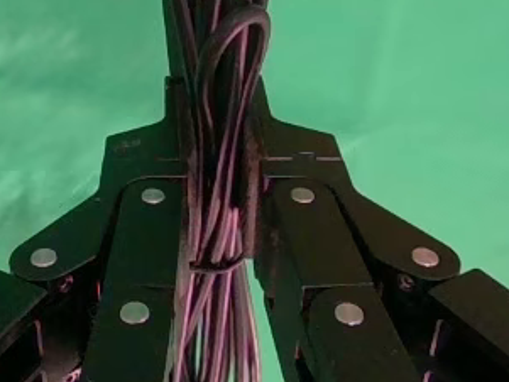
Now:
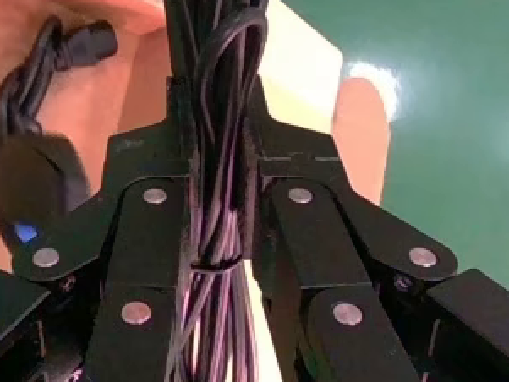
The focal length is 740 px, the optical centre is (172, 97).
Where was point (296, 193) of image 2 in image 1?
on the gripper
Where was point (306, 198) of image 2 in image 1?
on the gripper
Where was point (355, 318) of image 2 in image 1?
on the gripper
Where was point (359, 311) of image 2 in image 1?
on the gripper
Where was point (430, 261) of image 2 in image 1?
on the gripper
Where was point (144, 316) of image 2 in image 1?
on the gripper
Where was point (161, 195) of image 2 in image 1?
on the gripper
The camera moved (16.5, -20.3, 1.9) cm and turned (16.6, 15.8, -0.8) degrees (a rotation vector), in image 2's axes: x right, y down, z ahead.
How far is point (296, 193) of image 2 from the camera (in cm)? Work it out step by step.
Match in image 1: it moves with the camera, so can't triangulate
Estimated depth ≈ 11.6 cm
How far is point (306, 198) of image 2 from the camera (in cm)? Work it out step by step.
Match in image 1: it moves with the camera, so can't triangulate
Estimated depth ≈ 11.5 cm
